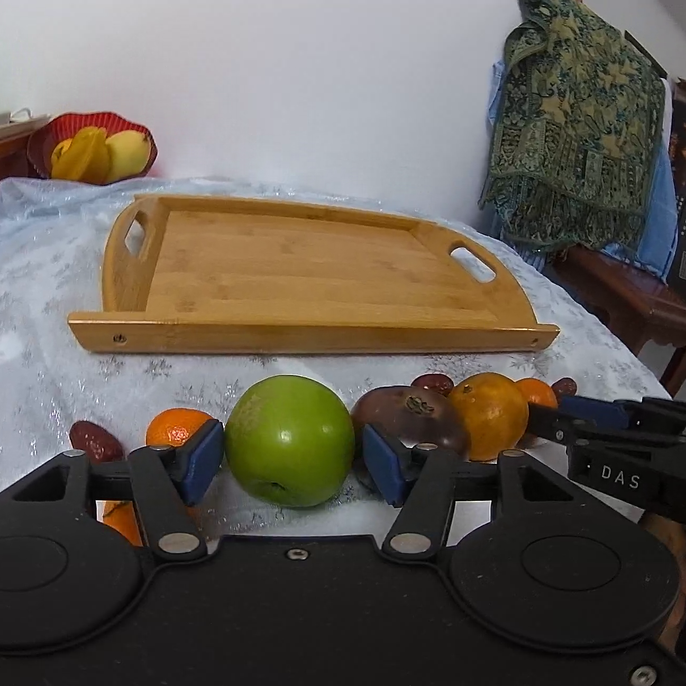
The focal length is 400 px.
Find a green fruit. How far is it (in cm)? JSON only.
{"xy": [288, 430], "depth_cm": 13.3}
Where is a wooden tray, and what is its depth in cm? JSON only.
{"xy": [223, 275], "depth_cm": 30.7}
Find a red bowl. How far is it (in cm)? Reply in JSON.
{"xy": [62, 127], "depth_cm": 51.5}
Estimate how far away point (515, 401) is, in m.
0.193
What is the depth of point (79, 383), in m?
0.203
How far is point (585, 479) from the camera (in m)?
0.138
